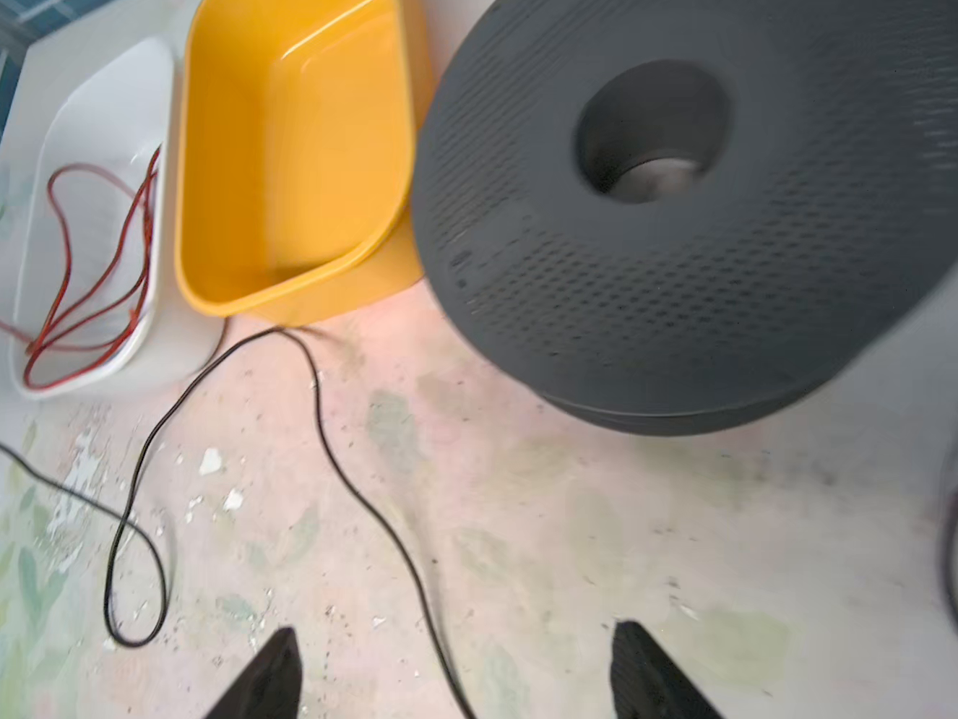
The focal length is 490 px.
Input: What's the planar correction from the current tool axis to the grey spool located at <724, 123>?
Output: Right 103 millimetres, up 83 millimetres
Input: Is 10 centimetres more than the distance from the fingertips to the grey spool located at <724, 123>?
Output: No
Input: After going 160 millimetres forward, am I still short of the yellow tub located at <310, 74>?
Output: Yes
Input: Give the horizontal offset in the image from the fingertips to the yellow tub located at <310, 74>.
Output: Left 101 millimetres
